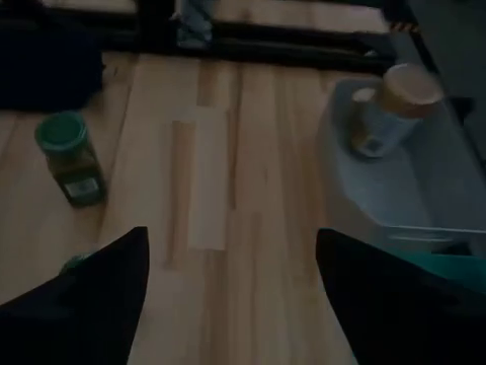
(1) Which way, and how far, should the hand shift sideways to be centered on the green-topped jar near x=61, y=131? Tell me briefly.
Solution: 139 millimetres to the left or so.
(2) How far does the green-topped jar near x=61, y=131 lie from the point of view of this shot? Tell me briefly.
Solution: Close to 291 millimetres.
